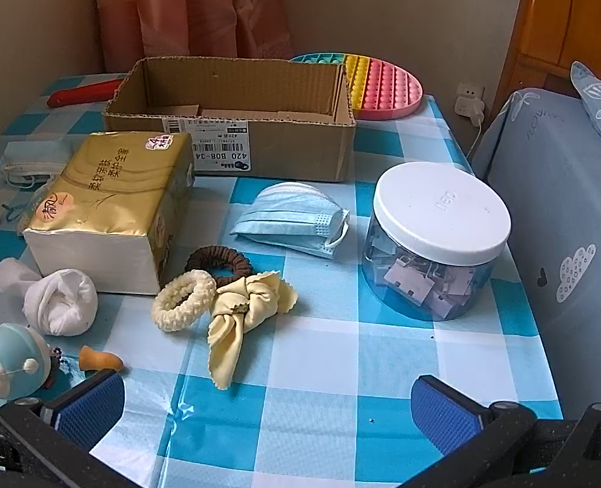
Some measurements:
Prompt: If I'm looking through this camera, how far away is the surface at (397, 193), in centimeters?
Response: approx. 29.9 cm

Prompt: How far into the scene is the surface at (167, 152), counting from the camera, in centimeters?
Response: approx. 33.5 cm

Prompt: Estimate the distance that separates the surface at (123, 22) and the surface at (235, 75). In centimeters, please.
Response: approx. 36.3 cm

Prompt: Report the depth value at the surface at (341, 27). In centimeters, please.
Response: approx. 116.7 cm

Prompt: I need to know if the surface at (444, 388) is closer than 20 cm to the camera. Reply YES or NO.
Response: YES

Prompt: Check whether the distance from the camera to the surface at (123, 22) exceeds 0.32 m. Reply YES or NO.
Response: YES

